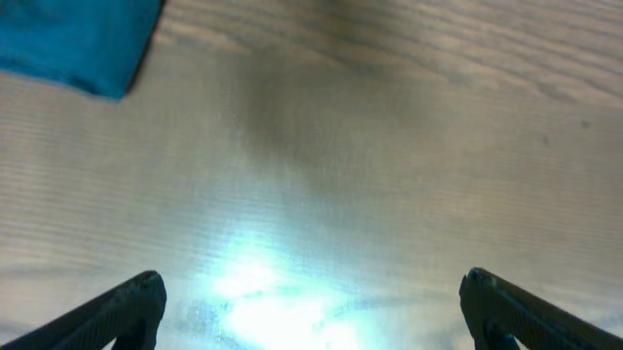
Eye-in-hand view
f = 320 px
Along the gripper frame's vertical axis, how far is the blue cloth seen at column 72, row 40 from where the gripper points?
62 mm up.
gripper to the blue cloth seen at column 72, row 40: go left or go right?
Left.
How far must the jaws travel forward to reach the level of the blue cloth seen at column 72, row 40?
Approx. 142 mm.
